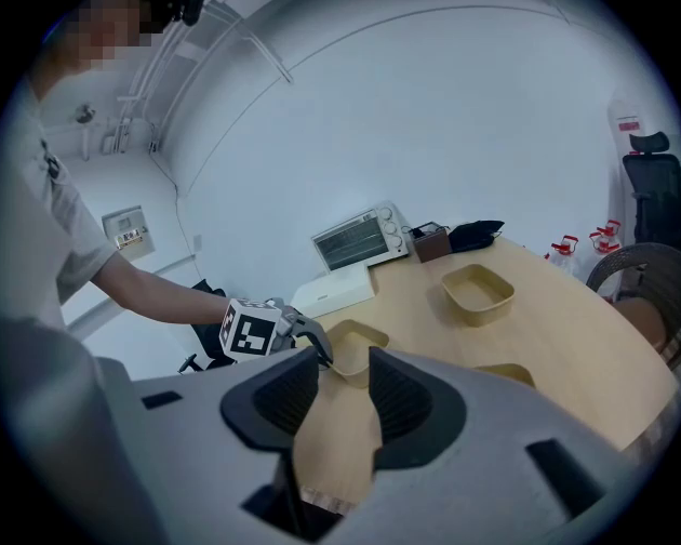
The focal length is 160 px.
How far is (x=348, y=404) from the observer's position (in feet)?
0.788

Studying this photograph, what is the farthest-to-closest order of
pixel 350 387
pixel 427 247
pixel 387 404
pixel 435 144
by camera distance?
pixel 435 144
pixel 427 247
pixel 350 387
pixel 387 404

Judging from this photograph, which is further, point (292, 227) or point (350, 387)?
point (292, 227)

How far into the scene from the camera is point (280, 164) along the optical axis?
94.4 cm

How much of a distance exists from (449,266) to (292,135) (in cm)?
114.8

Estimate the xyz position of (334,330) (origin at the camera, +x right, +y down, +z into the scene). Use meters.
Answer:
(-0.015, 0.147, 0.403)

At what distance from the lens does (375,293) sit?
0.555 meters

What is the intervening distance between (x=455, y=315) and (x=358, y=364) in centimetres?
23.3

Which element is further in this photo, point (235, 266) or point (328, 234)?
point (235, 266)

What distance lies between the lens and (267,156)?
942mm

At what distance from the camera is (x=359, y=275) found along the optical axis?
23.64 inches

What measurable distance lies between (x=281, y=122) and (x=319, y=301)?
45.98 inches

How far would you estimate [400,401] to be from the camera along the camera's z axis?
7.0 cm

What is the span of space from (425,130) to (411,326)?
3.110ft

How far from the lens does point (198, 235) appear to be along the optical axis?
4.934ft

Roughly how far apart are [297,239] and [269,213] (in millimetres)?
301

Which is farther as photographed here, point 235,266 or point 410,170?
point 235,266

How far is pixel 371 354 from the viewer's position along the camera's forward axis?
0.326 ft

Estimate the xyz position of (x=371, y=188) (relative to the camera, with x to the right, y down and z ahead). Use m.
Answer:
(0.174, -0.474, 0.851)

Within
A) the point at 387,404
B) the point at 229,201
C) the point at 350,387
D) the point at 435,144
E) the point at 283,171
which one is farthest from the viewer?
the point at 229,201

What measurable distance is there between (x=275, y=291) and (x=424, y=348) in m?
1.407

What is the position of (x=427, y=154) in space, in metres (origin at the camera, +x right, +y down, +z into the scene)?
(0.457, -0.618, 0.676)

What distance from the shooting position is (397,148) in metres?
0.713
